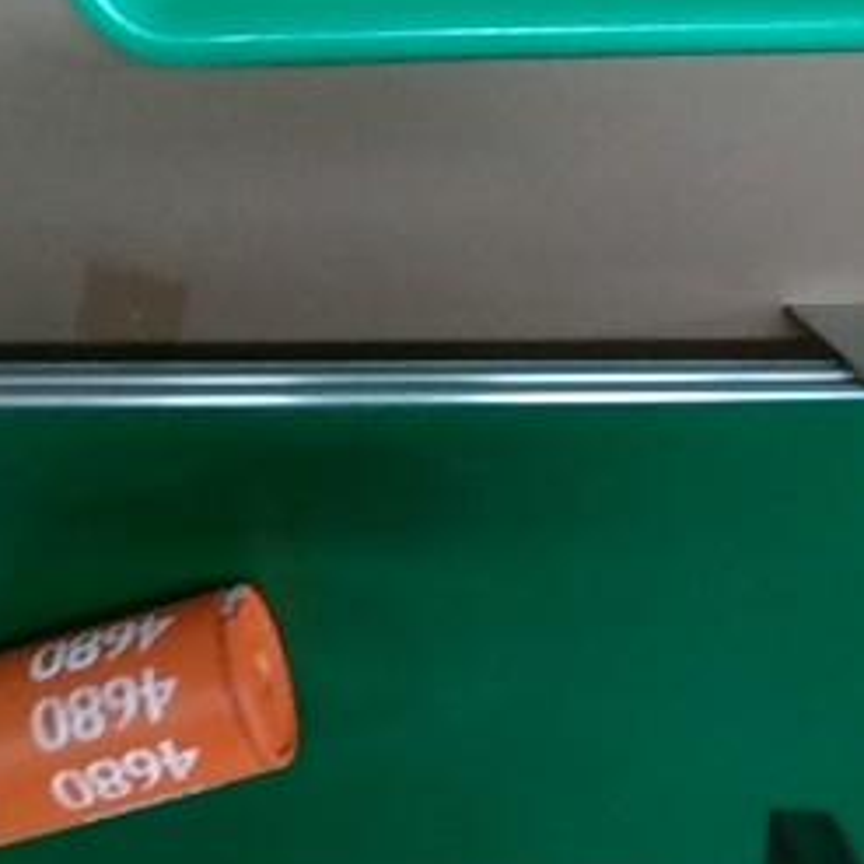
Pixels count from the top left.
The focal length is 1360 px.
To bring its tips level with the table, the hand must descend 240 mm.
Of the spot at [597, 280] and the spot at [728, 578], the spot at [728, 578] is higher.
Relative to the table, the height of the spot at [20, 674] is 82 mm.
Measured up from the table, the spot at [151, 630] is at 80 mm.
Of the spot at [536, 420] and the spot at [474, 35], the spot at [536, 420] is higher.
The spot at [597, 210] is 0 mm above the table.
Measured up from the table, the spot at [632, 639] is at 68 mm.
